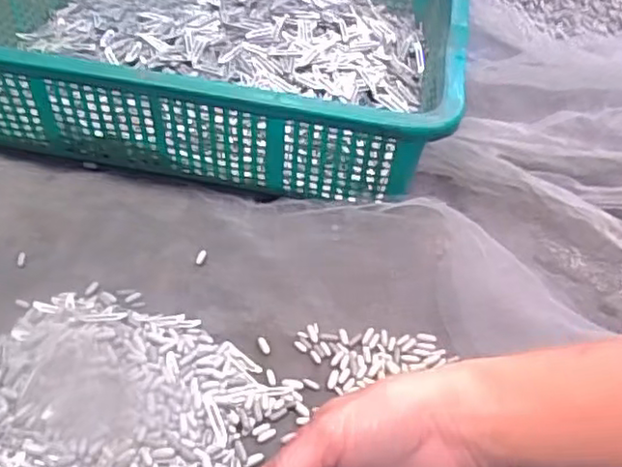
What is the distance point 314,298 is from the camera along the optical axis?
0.504m

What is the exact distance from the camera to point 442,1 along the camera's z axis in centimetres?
69.5

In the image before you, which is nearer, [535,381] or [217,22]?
[535,381]

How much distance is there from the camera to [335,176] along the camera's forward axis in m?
0.561

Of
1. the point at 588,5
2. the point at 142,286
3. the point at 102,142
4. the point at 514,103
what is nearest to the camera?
the point at 142,286

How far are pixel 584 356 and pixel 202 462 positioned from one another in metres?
0.231

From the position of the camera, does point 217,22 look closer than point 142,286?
No

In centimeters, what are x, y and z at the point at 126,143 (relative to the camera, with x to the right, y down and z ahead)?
(-16.0, -7.8, 57.2)

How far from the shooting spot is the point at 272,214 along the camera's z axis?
563 mm

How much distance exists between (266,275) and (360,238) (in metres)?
0.079

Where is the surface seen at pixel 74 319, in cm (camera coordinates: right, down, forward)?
(-16.2, 5.9, 45.6)

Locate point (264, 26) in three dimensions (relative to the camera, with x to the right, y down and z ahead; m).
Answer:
(-0.046, -0.202, 0.643)

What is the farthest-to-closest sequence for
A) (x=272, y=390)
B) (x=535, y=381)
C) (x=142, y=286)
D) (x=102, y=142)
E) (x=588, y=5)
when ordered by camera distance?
1. (x=588, y=5)
2. (x=102, y=142)
3. (x=142, y=286)
4. (x=272, y=390)
5. (x=535, y=381)

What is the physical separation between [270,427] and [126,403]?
0.095 meters

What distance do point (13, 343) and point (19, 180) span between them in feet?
0.608

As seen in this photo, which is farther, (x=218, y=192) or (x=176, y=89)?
(x=218, y=192)

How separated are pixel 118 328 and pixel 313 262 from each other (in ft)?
0.501

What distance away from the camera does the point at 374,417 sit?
1.060 feet

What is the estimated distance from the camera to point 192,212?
56.9 cm

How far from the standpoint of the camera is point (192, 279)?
52.2 centimetres

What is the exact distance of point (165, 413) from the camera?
1.370 feet

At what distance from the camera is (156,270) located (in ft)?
1.736

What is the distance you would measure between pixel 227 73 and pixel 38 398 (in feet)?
1.117
